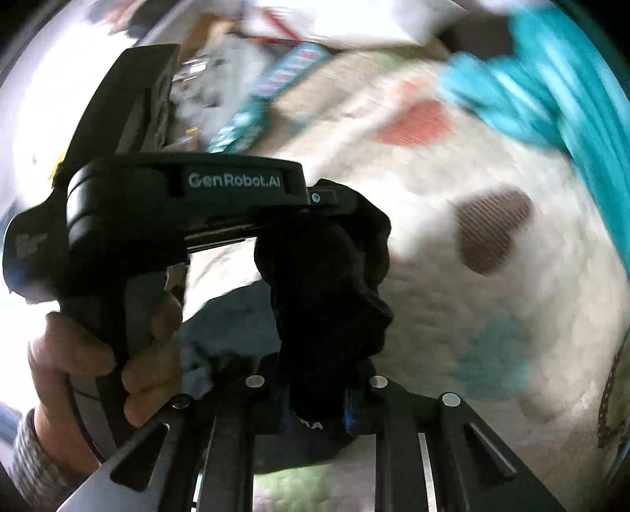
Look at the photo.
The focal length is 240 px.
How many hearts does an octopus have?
An octopus has three hearts.
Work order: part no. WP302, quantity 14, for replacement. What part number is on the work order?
The part number on the work order is WP302.
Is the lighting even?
No, the left side is overexposed.
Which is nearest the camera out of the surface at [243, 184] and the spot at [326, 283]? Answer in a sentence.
The surface at [243, 184] is nearer.
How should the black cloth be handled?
Grip it firmly by a bunched fold and lift it slowly so it doesn't snag or slip.
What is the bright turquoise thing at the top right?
A bunched piece of fabric.
